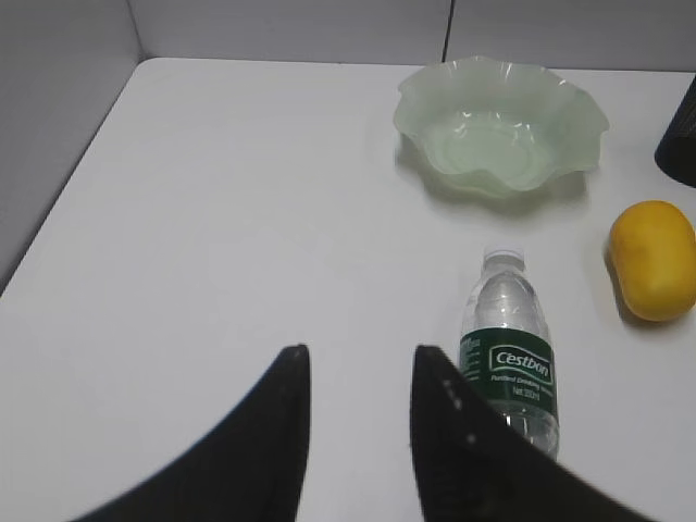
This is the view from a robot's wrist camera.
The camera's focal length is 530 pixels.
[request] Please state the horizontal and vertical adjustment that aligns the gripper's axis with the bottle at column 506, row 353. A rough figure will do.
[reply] Right by 10 cm, then down by 11 cm.
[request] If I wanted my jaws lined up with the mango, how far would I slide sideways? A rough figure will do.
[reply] Right by 23 cm.
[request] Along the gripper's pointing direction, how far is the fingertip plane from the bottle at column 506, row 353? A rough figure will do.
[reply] 20 cm.
